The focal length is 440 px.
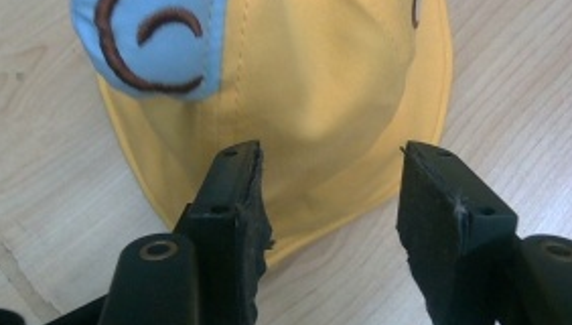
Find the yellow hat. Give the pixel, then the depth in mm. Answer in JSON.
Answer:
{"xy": [309, 51], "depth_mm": 130}

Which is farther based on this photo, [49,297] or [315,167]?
[49,297]

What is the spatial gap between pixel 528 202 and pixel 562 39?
0.300ft

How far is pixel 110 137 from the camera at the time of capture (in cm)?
23.1

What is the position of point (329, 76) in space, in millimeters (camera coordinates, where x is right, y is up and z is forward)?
(14, 28, 142)

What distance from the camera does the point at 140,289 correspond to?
0.209ft

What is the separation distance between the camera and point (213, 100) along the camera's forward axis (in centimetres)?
13.0

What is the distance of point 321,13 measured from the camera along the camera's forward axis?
0.124 meters

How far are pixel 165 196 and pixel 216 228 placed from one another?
0.464 feet

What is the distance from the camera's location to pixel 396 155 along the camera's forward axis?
0.674ft

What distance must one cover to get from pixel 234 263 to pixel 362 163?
4.74 inches

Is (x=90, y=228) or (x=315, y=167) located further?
(x=90, y=228)

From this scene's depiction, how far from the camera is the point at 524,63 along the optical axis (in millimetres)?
228

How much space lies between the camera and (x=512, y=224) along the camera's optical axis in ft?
0.240

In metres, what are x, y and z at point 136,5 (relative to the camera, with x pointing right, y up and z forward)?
(-0.034, 0.036, 0.101)

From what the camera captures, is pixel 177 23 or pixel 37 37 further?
pixel 37 37

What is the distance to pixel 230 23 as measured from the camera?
0.392ft

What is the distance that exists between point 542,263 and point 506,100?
18.0 centimetres
